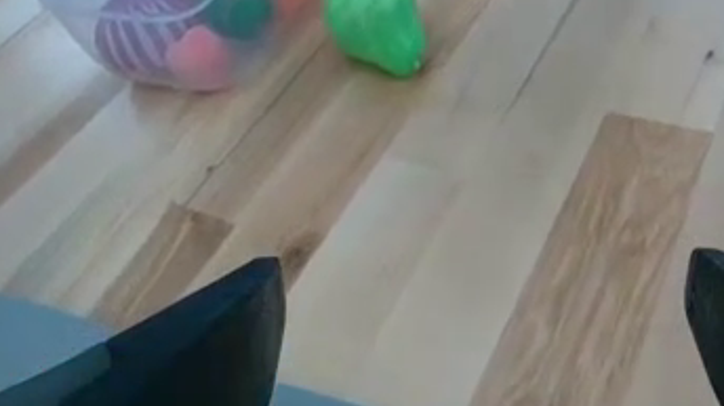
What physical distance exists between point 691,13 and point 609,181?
0.120 metres

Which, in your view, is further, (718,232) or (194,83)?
(194,83)

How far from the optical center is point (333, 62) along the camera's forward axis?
0.378 metres

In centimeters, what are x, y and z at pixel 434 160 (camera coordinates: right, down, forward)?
(3.4, -2.0, 31.2)

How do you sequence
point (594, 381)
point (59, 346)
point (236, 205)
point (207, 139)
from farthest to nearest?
point (207, 139), point (236, 205), point (59, 346), point (594, 381)

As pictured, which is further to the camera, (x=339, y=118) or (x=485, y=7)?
(x=485, y=7)

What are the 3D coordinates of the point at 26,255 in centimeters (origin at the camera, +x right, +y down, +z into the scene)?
(-16.0, 2.5, 34.1)

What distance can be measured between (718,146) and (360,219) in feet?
0.513

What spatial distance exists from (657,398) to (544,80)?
164 millimetres

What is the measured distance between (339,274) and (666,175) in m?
0.142

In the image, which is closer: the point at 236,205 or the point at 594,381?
the point at 594,381

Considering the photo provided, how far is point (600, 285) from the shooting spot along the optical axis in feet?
0.826

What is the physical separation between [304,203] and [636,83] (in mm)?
166

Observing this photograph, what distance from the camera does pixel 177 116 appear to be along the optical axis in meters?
0.380

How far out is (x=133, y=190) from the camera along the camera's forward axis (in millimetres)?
352

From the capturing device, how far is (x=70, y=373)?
0.234ft

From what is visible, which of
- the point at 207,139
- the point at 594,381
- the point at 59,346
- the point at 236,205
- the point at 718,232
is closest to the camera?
the point at 594,381

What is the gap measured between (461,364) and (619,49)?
182 millimetres

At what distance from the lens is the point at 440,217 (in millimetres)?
291

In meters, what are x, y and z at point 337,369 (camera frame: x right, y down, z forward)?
(-0.008, 0.062, 0.260)

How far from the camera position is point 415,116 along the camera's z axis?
0.333m

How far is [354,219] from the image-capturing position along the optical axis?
303 mm

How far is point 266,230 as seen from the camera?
31.3 centimetres
